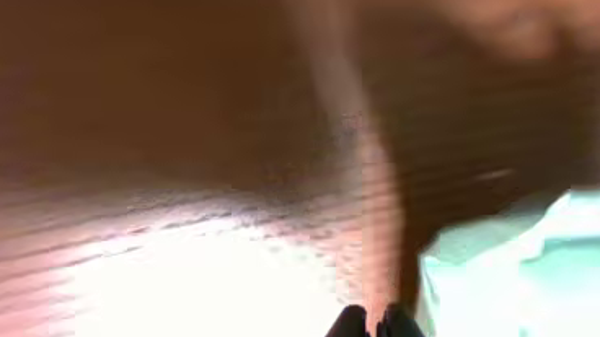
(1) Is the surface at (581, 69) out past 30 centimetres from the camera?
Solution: No.
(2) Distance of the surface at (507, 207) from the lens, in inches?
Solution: It's roughly 4.8 inches from the lens.
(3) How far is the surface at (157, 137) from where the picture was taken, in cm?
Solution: Estimated at 9.3 centimetres.
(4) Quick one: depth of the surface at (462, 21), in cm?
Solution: Maybe 9.8 centimetres.
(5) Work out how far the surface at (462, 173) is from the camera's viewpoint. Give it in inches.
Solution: Close to 4.5 inches.
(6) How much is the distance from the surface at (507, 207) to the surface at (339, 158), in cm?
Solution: Best guess: 4.7 centimetres.
